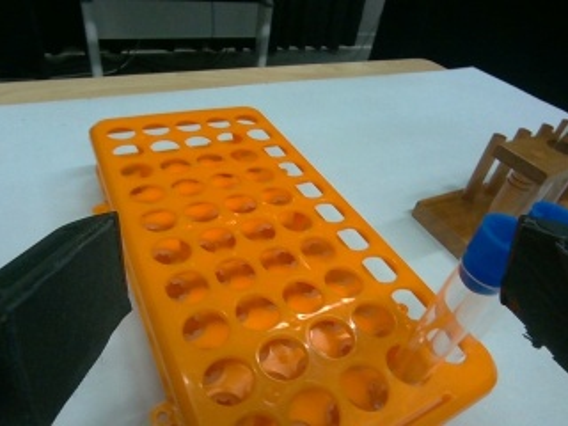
### which of the spot at pixel (347, 352) and the spot at pixel (489, 157) does the camera see from farther away
The spot at pixel (489, 157) is further away.

### which of the spot at pixel (263, 176) and the spot at pixel (45, 110) does the camera see from farther away
The spot at pixel (45, 110) is further away.

### which of the spot at pixel (31, 32) and the spot at pixel (373, 123) does the camera see from farther away
The spot at pixel (31, 32) is further away.

### Tell me the distance from the camera to the spot at pixel (222, 396).
The spot at pixel (222, 396) sits about 135 mm away.

